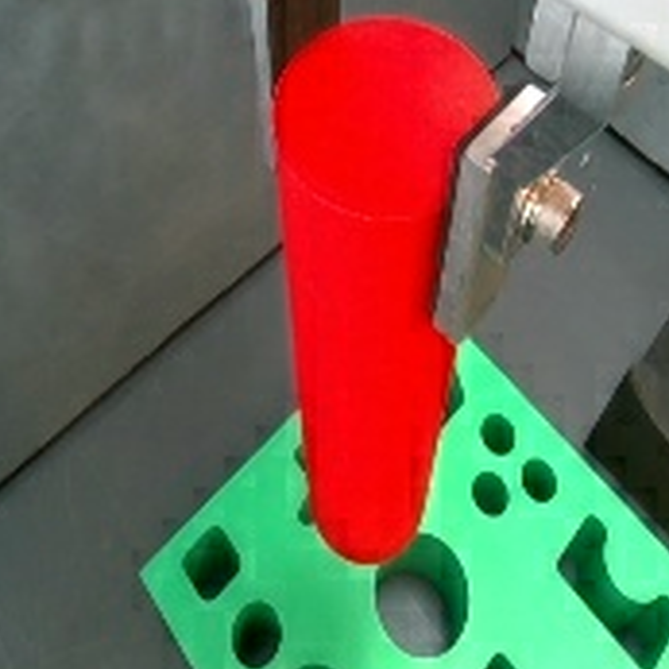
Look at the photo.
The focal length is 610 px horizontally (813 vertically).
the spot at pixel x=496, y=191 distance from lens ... 0.11 metres
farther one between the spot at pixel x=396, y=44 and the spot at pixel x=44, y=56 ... the spot at pixel x=44, y=56
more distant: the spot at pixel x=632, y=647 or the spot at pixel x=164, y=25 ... the spot at pixel x=164, y=25
